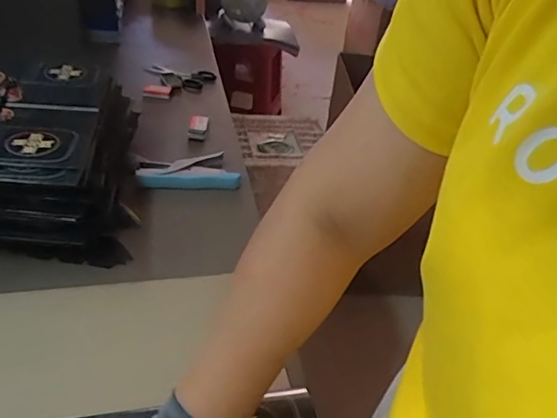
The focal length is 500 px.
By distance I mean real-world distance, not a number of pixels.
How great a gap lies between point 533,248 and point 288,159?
1.141 m

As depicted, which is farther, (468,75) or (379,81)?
(379,81)

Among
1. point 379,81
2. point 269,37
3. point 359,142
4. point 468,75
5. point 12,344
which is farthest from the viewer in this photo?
point 269,37

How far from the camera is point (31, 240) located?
22.41 inches

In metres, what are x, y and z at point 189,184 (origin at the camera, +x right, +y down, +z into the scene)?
(-0.130, -0.036, 0.727)

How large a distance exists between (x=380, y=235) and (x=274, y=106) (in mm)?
1828

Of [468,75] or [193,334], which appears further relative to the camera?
[193,334]

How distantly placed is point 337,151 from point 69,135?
37.6 centimetres

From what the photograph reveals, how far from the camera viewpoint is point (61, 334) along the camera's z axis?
0.520 meters

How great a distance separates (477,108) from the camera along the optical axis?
22.6 centimetres

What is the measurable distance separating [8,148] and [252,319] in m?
0.358

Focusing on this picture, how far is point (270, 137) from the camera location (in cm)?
141.5

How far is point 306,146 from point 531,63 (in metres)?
1.178

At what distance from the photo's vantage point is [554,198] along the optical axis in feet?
0.616

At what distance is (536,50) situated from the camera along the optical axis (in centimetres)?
19.9

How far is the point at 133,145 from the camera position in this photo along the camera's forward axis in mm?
788

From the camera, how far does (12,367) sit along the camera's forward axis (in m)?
0.498

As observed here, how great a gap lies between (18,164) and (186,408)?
0.323m

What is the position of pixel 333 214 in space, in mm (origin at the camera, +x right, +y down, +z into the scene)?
(39, 4, 355)

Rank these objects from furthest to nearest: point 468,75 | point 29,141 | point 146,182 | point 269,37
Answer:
point 269,37
point 146,182
point 29,141
point 468,75

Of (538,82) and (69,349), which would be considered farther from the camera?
(69,349)

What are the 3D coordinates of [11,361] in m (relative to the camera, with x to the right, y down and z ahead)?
(-0.266, 0.152, 0.498)

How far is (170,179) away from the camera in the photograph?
72.2 centimetres
